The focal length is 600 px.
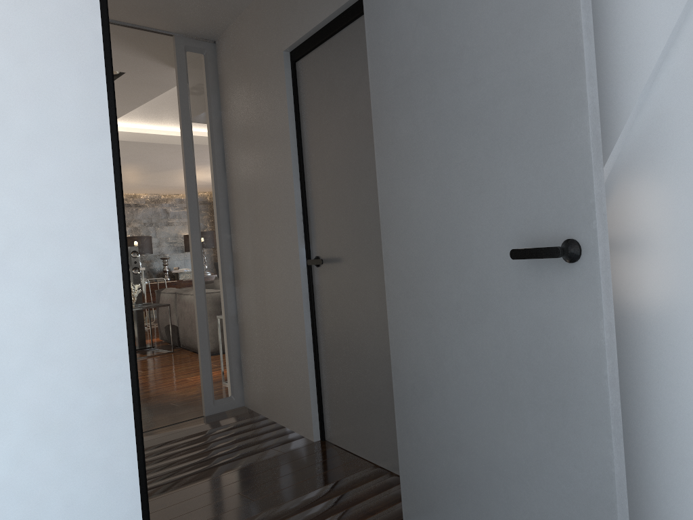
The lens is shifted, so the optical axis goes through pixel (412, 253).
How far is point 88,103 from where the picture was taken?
1.43 meters

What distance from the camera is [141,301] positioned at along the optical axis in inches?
291

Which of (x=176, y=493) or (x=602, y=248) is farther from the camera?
(x=176, y=493)

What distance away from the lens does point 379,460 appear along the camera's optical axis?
275 centimetres

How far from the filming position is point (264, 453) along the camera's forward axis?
10.0 feet

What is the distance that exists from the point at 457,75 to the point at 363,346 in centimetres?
146

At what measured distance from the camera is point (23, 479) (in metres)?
1.30

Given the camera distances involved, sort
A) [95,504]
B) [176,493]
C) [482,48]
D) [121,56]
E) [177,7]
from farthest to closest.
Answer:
[121,56] > [177,7] > [176,493] > [482,48] > [95,504]

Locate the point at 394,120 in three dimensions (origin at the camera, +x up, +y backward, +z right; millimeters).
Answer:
(457, -2045, -58)

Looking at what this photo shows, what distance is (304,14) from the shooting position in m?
2.94

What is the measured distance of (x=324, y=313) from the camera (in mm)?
3107

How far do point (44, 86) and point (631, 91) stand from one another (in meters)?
1.39

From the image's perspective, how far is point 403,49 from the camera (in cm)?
197

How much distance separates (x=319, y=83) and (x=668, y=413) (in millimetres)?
2241

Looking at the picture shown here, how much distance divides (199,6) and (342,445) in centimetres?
262

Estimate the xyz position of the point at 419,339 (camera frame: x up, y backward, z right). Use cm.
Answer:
(-29, -202, 2)

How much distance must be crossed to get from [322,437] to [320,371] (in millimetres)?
357

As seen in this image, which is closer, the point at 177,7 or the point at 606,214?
the point at 606,214

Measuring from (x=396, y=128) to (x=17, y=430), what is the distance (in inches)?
53.8

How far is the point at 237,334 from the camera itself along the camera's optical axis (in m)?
4.09

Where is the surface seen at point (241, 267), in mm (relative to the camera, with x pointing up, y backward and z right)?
(-91, -3936, -1124)

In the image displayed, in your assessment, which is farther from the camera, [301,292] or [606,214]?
[301,292]

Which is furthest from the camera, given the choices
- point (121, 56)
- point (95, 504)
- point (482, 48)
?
point (121, 56)
